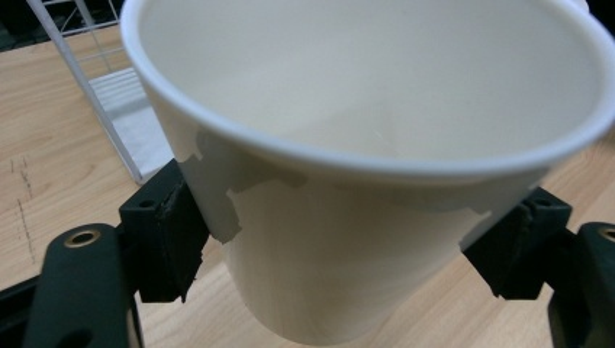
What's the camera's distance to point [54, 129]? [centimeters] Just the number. 28.6
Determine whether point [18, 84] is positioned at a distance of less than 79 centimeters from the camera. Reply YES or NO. YES
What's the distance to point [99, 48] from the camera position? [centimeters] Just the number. 37.7
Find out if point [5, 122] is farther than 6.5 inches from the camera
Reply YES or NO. YES
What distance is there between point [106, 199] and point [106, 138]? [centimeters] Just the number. 7.1
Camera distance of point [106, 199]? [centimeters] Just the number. 24.0
